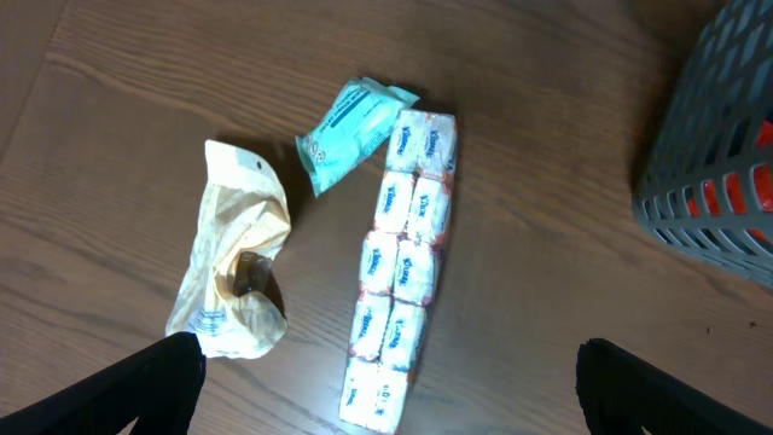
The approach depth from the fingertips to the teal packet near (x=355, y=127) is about 29.7 centimetres.
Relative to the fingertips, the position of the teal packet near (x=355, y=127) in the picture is higher.
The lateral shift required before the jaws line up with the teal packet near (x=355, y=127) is 3.1 centimetres to the left.
